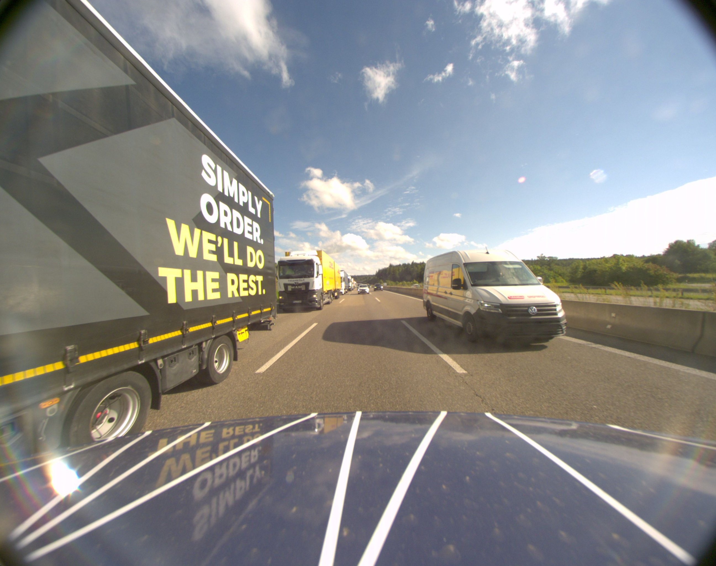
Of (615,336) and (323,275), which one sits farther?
(323,275)

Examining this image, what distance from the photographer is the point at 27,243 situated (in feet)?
5.50

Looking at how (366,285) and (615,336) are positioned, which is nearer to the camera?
(615,336)

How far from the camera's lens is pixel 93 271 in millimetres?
2126

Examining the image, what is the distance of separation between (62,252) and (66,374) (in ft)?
3.00

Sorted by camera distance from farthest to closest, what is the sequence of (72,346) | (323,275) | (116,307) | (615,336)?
(323,275), (615,336), (116,307), (72,346)

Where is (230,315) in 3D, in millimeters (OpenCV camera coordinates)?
(-2183, 505, 4245)

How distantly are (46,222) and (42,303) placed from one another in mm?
577

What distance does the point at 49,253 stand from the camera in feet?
5.84

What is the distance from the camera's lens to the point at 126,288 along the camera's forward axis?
2360 millimetres

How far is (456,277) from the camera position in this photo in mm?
8188

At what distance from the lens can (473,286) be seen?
7584mm

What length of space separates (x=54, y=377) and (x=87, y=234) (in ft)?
3.62

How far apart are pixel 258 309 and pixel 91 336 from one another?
10.7ft

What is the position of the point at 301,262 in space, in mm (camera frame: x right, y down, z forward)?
(-3471, -1402, 15169)

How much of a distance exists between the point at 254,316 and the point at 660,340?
884cm

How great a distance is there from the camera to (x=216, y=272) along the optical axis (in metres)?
3.95

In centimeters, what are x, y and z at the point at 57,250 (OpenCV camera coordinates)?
(-221, -26, 184)

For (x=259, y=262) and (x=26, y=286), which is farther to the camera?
(x=259, y=262)

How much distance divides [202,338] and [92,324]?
1640mm

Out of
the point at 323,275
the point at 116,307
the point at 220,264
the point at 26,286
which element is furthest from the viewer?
the point at 323,275

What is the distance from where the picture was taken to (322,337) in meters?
8.21

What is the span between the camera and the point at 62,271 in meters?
1.87
